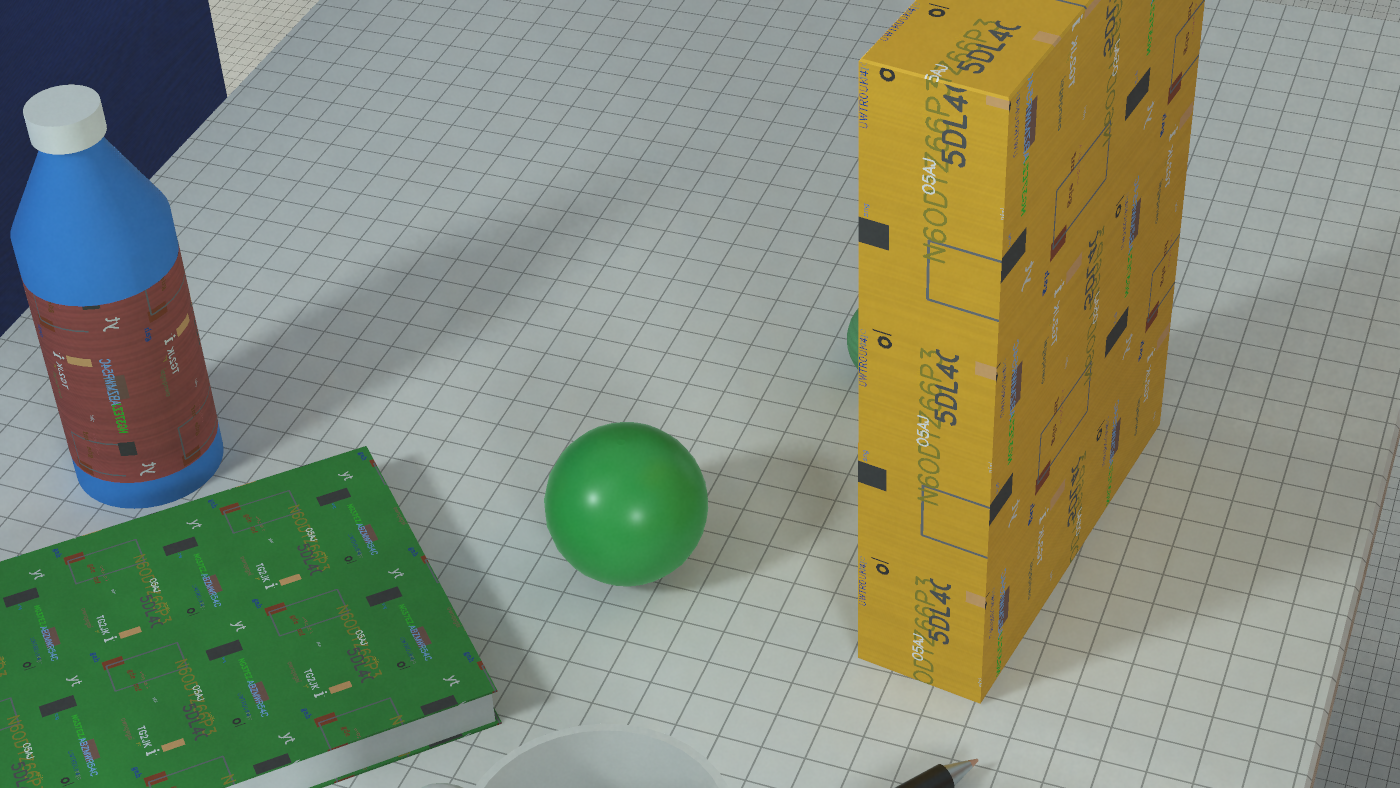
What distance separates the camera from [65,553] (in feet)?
3.275

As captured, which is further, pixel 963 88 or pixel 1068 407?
pixel 1068 407

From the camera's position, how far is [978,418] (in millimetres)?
848

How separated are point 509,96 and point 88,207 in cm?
36.4

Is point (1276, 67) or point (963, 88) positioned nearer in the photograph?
point (963, 88)

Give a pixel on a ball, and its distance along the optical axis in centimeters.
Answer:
(626, 504), 95.3 centimeters

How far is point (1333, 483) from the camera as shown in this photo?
3.369ft

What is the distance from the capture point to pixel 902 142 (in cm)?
79.2

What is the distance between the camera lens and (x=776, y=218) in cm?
119.0

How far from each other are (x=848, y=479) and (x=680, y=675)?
0.133 metres

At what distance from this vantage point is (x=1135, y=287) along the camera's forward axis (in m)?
0.957

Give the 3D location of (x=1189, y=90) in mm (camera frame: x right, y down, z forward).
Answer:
(190, -118, 941)

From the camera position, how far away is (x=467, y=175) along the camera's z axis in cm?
122.9

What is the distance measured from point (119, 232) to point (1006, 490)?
36.6 cm

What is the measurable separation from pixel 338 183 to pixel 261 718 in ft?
1.257

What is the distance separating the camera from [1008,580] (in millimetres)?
921

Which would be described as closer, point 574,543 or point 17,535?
point 574,543

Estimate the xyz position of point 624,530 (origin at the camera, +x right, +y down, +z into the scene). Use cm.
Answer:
(-3.0, 5.4, 95.4)
